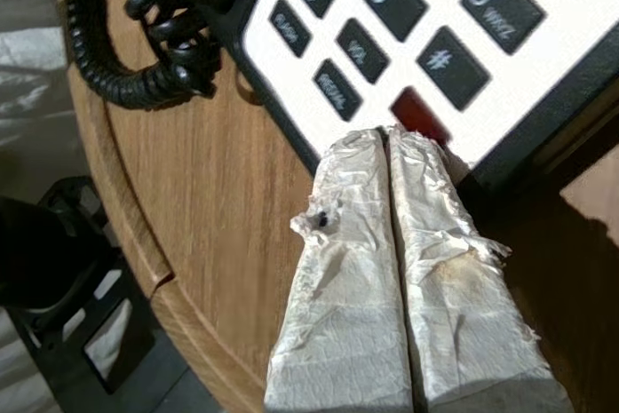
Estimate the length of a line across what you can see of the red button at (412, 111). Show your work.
Real size ≈ 1.3 cm
Edges: (399, 96), (436, 141)
Size in pixels = sqrt((436 - 399)^2 + (141 - 96)^2) = 58 px
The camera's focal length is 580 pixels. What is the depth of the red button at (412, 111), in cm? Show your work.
Distance from the camera = focal length * real size / size in pixels = 580 * 1.3 / 58 = 13.0 cm
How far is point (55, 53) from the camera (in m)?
0.463
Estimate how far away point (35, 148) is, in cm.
52.0
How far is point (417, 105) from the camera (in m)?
0.121
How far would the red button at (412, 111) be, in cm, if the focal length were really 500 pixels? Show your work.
Distance from the camera = focal length * real size / size in pixels = 500 * 1.3 / 58 = 11.2 cm
